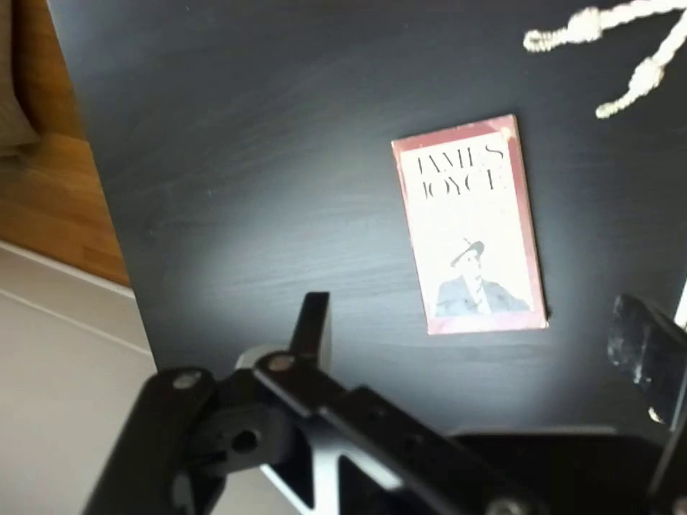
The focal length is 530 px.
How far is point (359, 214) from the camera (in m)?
0.502
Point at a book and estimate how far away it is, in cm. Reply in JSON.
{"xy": [458, 163], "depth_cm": 45.2}
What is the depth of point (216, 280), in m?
0.587
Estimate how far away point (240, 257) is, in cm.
56.6
